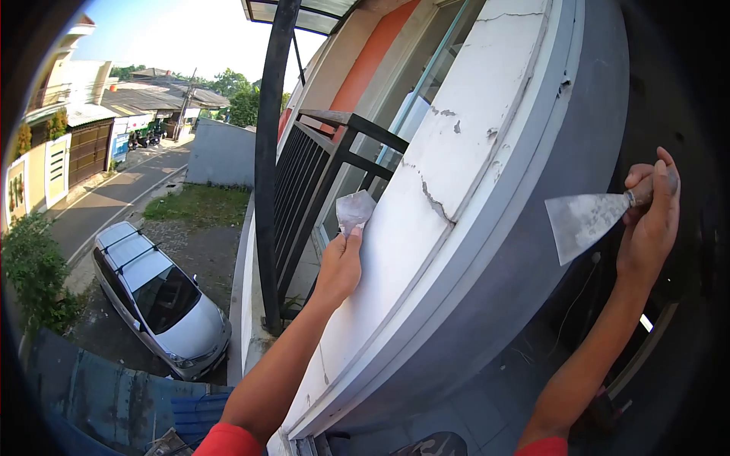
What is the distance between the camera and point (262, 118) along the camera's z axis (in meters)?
0.484

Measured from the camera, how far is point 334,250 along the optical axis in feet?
1.137

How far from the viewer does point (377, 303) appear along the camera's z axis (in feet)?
1.064

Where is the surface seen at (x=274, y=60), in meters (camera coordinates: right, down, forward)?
(-0.202, -0.436, 0.411)

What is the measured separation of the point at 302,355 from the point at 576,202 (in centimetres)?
37.5

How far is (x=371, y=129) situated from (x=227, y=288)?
22.265ft

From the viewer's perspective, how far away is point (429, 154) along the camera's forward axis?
0.298 metres

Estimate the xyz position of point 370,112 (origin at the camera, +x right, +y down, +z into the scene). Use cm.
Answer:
(9.0, -102.8, 165.4)

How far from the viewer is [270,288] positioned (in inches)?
30.44

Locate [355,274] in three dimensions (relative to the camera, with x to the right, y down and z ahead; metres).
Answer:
(-0.004, 0.046, 0.329)

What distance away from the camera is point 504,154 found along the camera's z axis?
20.2 cm

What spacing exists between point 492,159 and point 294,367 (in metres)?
0.356

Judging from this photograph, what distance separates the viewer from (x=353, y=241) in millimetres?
365

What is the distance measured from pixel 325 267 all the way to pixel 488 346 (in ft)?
1.731

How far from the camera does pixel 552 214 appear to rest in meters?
0.176

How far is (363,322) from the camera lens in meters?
0.340

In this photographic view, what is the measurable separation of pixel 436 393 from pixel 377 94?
195.9 cm
